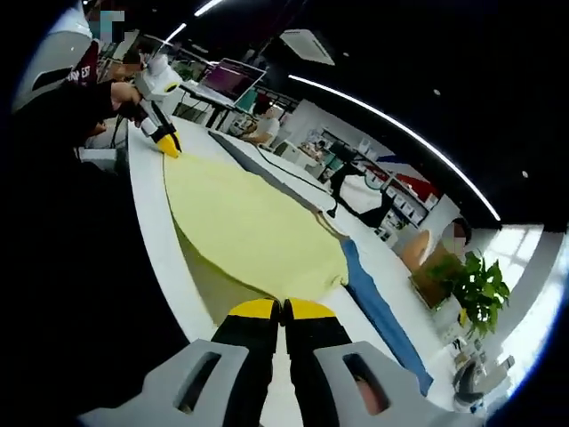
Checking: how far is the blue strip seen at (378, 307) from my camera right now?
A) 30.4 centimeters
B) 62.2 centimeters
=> A) 30.4 centimeters
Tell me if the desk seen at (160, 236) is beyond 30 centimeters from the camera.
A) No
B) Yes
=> A) No
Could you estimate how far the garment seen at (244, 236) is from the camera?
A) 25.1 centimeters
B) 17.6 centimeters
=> A) 25.1 centimeters
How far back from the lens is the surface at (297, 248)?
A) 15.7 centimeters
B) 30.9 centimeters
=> B) 30.9 centimeters
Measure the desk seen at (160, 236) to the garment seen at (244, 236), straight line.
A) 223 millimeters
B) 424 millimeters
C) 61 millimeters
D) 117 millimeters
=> D) 117 millimeters
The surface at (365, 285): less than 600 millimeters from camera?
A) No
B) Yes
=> B) Yes
